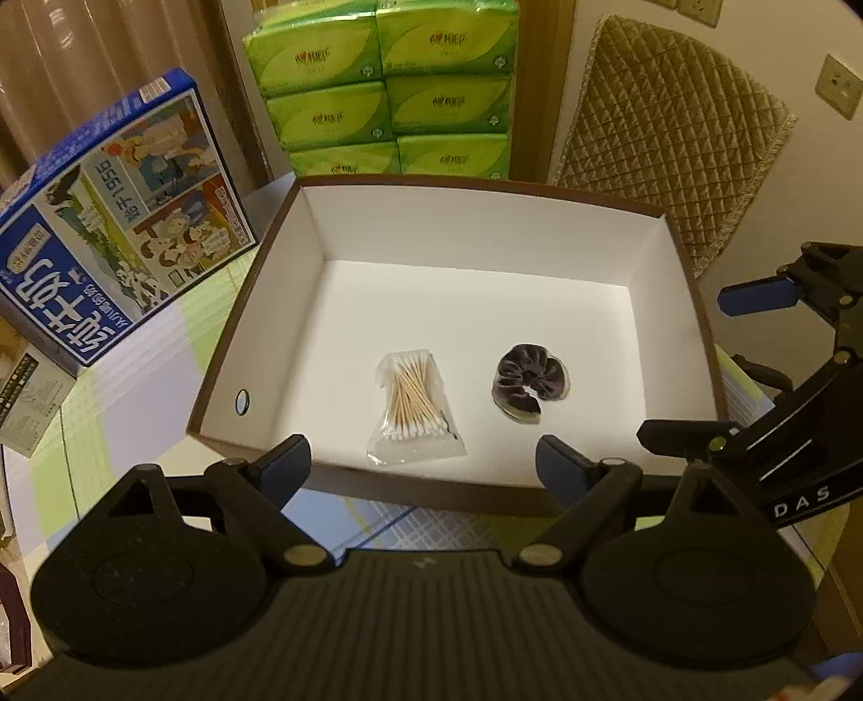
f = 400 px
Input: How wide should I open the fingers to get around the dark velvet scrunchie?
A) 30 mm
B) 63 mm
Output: B
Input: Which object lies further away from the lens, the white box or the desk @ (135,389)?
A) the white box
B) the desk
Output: B
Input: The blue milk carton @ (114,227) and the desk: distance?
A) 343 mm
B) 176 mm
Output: B
